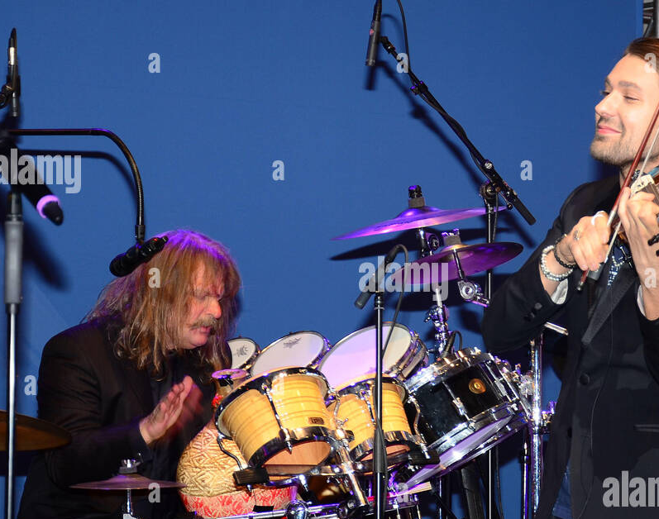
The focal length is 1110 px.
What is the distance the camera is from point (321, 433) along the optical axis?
130 inches

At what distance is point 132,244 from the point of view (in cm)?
488

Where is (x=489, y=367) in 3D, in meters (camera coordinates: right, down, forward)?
(0.55, 0.37, 3.79)

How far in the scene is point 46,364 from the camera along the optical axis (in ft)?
13.5

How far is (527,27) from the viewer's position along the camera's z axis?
5671 millimetres

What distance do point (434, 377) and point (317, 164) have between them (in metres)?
1.80

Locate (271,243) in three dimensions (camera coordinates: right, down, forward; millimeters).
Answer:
(-265, -73, 5165)

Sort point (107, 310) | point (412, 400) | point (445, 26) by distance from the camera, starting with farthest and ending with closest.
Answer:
point (445, 26) > point (107, 310) > point (412, 400)

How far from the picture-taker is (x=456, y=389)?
3728 mm

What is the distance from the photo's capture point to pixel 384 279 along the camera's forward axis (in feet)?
10.7

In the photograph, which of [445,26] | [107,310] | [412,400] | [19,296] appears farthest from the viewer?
[445,26]

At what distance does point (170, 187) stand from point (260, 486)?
189 centimetres

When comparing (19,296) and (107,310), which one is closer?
(19,296)

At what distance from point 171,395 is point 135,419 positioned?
1.48ft

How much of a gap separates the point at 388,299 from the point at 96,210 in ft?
4.51

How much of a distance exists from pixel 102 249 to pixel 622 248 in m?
2.85

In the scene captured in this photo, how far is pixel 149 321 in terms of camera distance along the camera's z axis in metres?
4.25

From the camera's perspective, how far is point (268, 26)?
522cm

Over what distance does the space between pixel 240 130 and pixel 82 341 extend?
1.40 m

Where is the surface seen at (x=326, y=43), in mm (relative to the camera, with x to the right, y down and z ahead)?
(-13, -1013, 5295)

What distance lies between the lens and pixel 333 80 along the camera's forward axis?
17.4ft

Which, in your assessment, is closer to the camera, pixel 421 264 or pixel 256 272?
pixel 421 264

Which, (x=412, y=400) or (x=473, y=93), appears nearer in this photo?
(x=412, y=400)
